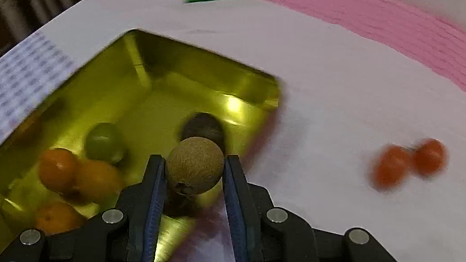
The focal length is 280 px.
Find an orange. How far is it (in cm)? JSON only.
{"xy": [59, 167], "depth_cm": 19.8}
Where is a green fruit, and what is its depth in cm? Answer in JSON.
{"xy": [103, 140], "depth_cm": 21.1}
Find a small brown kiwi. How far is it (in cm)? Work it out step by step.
Position in the image: (195, 163)
Edge pixels: (166, 166), (223, 166)
Span in the image = 223 - 166 = 57 px
Actual span ~ 2.4 cm
Distance = focal length * actual span / span in the image = 280 * 2.4 / 57 = 11.8 cm
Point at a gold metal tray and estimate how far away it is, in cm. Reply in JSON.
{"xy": [146, 81], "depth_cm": 29.1}
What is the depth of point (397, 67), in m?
0.246
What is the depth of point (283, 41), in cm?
30.4
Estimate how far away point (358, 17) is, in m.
0.313
